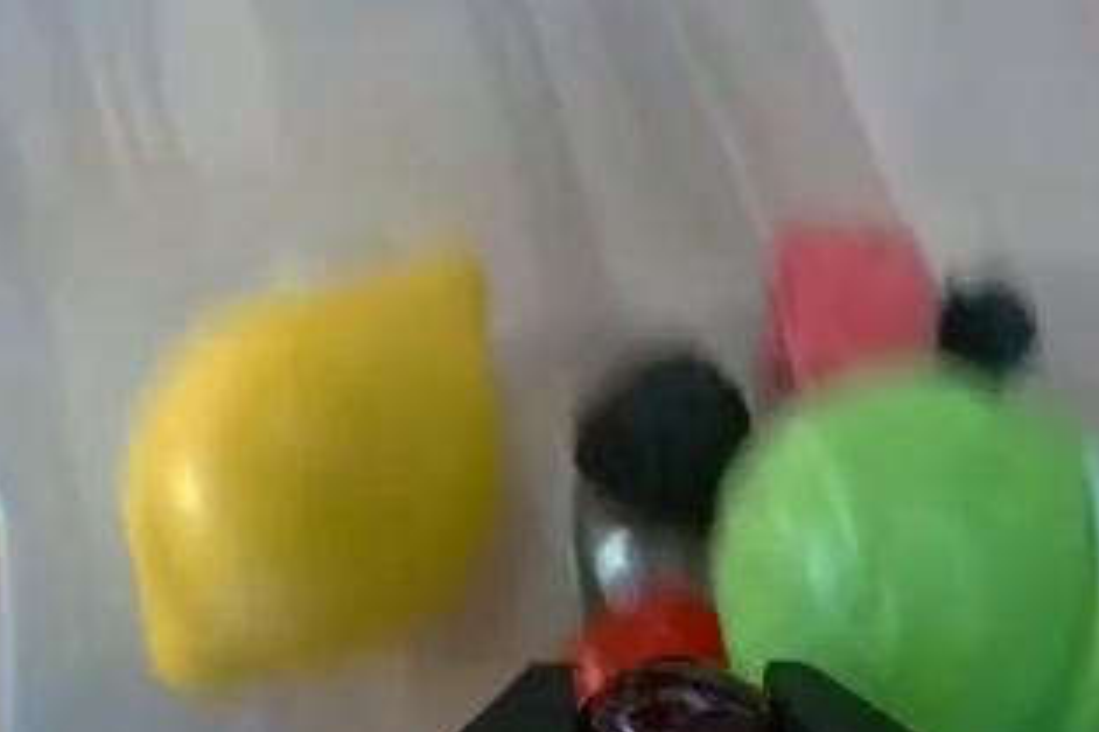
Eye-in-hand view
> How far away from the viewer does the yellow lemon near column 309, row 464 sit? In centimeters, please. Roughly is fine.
12 cm
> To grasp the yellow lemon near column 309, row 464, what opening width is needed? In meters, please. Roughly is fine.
0.04 m
